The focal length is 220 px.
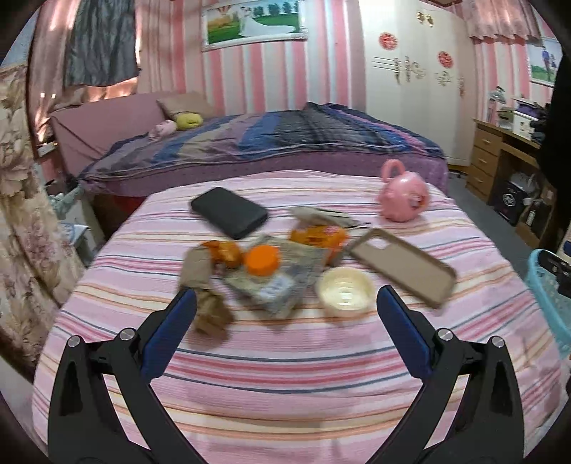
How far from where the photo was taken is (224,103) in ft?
8.089

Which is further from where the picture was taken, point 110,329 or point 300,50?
point 300,50

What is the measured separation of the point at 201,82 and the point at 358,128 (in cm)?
242.4

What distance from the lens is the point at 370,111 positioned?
1.911 meters

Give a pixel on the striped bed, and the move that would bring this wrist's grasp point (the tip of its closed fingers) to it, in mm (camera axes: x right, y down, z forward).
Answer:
[286,386], offset (1, 97, 18)

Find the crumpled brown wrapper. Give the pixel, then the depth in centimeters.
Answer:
[211,311], 18.2 centimeters

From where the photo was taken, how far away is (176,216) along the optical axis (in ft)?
1.255

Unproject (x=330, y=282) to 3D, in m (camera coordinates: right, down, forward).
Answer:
(0.049, 0.060, 0.231)

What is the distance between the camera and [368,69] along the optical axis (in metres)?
1.670

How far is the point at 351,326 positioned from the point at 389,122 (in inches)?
93.15

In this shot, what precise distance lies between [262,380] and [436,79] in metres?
2.834

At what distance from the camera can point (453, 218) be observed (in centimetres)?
32.4

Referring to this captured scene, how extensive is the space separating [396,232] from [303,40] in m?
2.834

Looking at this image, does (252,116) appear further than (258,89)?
No

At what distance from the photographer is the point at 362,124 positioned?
1114 mm

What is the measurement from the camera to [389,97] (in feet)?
5.922

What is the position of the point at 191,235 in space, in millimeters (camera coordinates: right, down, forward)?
(-152, 13, 336)

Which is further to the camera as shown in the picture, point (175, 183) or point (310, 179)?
point (175, 183)

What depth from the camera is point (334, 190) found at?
415 millimetres
